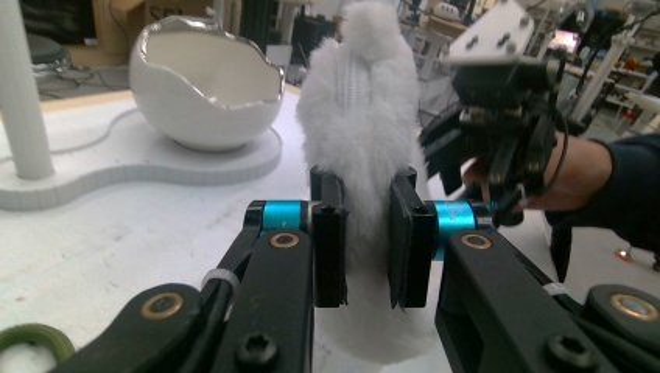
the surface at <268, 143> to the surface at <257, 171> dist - 58 mm
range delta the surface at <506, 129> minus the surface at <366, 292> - 130 mm
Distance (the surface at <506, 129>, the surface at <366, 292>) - 188 mm
